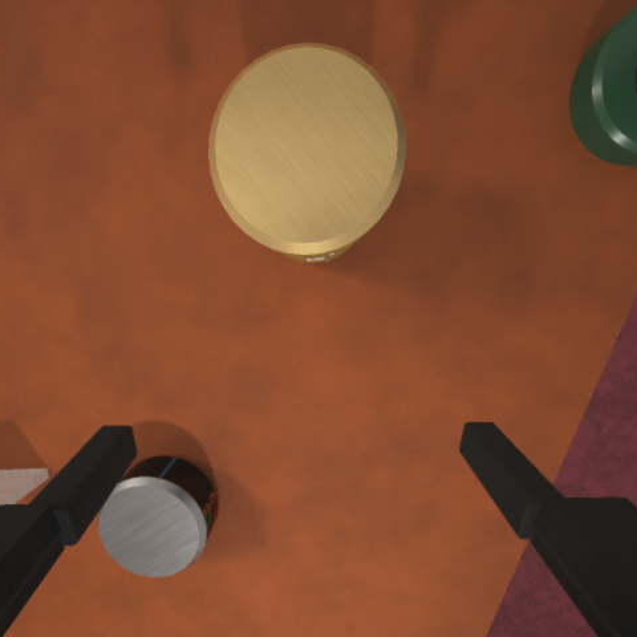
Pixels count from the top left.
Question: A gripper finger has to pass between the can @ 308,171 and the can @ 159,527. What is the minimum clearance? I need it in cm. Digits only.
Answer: 18.4

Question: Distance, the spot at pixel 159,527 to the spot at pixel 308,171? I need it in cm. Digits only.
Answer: 26.0

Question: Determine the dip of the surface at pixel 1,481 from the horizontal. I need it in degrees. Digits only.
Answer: 90

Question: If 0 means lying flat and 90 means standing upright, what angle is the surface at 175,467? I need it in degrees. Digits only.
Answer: 90

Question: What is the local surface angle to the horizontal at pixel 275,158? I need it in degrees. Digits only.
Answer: 0

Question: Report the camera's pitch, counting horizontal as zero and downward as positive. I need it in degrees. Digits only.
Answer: 81

